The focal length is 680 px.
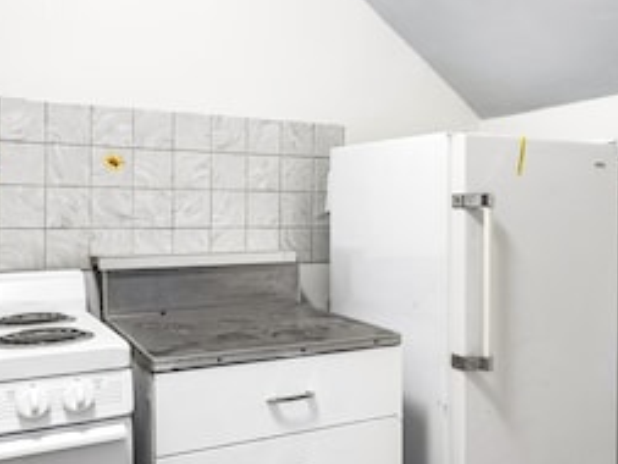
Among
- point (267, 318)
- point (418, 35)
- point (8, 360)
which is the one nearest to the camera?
point (8, 360)

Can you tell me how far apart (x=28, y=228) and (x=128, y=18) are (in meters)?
0.65

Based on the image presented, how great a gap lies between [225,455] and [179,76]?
1.12 metres

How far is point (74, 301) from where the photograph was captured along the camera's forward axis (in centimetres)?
187

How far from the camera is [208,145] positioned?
2068mm

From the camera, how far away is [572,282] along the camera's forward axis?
1.72m

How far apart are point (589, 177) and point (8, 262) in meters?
1.54

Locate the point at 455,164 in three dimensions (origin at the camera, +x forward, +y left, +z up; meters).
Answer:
(1.56, -0.35, 0.16)

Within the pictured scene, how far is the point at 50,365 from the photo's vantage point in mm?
1316

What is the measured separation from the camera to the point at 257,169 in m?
2.14

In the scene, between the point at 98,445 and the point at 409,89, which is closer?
the point at 98,445

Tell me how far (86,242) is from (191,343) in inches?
22.5

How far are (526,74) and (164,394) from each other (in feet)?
4.76

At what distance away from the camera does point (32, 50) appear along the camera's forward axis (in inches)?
74.0

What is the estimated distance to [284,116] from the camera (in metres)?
2.19

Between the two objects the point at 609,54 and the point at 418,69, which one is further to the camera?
the point at 418,69

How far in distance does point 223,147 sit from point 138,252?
40 centimetres

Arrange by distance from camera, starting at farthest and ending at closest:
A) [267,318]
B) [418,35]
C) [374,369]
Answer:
[418,35] → [267,318] → [374,369]

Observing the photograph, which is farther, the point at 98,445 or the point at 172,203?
the point at 172,203

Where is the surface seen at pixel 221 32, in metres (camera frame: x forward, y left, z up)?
(2.10, 0.26, 0.61)

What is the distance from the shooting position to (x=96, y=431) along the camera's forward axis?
134 cm

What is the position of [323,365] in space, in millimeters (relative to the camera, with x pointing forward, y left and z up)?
(1542, -41, -297)

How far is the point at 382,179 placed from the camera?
1.82m
